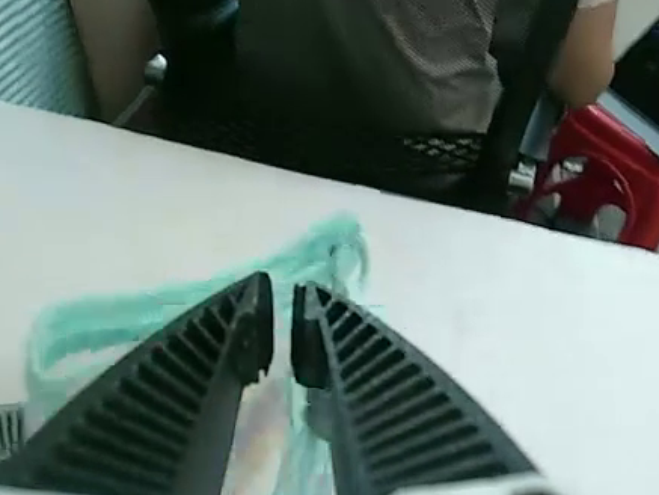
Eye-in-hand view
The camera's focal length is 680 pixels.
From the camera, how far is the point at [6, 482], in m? It's about 0.084 meters away.
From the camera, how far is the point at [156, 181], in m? It's about 0.546 meters away.
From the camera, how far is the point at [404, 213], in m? It's about 0.553 meters away.
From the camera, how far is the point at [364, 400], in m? It's about 0.102 meters away.
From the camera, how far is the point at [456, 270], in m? It's about 0.513 meters away.
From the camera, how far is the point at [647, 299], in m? It's about 0.515 meters away.
